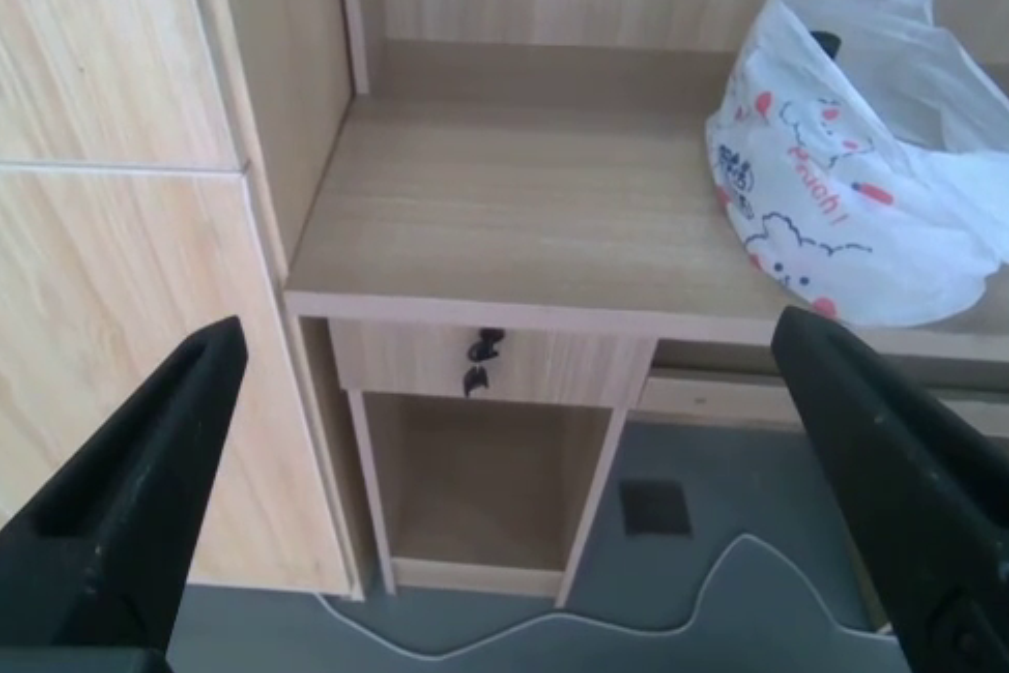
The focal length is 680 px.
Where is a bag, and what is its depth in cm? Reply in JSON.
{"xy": [879, 177], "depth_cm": 44.8}
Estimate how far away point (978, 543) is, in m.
0.078
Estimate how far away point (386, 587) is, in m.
0.960
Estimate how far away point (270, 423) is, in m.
0.631
